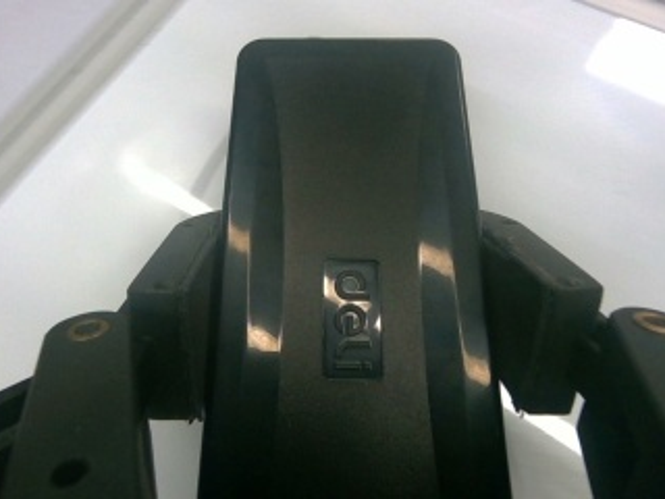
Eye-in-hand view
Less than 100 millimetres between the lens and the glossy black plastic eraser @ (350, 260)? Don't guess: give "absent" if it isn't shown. yes
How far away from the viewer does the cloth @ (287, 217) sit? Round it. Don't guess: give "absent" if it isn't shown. absent
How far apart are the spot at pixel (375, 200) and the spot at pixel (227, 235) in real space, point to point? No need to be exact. 28 millimetres
